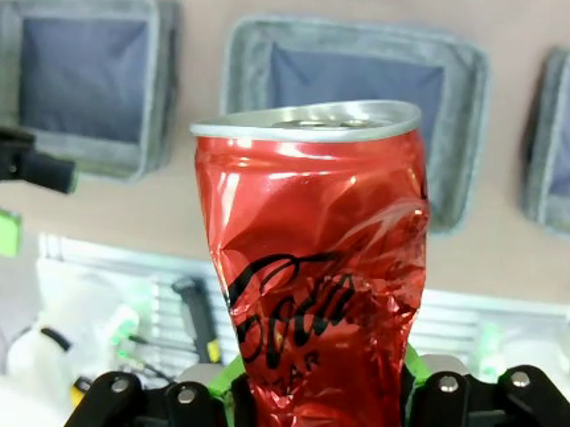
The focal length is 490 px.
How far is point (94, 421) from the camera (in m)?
0.096
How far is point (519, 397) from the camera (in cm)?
9.5
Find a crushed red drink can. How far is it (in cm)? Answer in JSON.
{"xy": [315, 206], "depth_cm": 9.9}
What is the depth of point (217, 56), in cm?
57.2
